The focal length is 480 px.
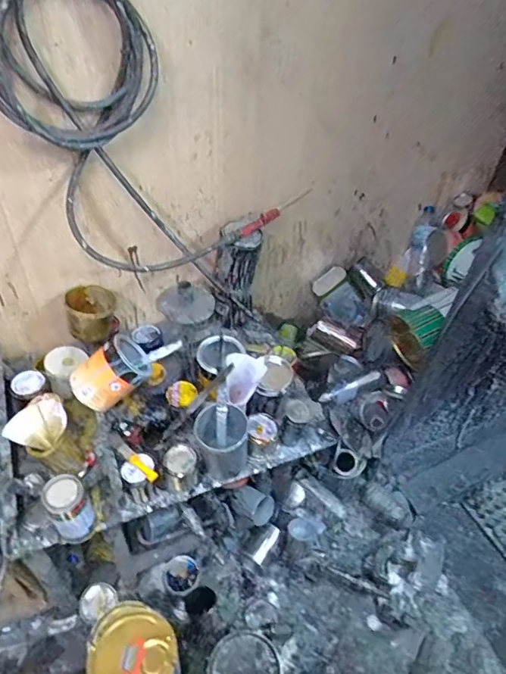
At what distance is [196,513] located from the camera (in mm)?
1261

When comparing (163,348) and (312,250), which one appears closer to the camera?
(163,348)

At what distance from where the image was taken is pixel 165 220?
1.12 m

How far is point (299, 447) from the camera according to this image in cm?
108.5

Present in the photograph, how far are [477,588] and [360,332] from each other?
2.736ft

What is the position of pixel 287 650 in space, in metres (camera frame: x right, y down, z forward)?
(0.091, 0.833, 1.266)

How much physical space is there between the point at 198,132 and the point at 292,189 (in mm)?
365

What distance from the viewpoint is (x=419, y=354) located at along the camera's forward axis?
1.33 meters

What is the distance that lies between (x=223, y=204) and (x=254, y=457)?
603 millimetres

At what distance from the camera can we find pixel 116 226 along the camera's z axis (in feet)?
3.54

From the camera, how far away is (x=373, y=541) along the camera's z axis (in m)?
1.49

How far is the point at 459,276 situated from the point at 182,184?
810 millimetres

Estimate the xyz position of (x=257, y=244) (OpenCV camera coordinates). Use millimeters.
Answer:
(10, -222, 1143)

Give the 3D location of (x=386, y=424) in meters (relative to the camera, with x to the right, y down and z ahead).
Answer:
(0.408, 0.267, 1.456)

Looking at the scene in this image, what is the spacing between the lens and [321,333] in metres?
1.52

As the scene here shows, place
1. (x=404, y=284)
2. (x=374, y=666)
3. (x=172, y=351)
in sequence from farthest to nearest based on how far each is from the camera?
(x=404, y=284) → (x=374, y=666) → (x=172, y=351)

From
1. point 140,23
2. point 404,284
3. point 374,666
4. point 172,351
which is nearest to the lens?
point 140,23

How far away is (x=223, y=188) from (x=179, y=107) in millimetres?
230

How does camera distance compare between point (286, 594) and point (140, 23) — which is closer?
point (140, 23)

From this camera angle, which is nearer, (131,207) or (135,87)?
(135,87)

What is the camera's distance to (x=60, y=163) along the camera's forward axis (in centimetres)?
91.6

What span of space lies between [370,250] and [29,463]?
3.658 feet

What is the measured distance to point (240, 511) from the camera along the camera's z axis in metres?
1.27
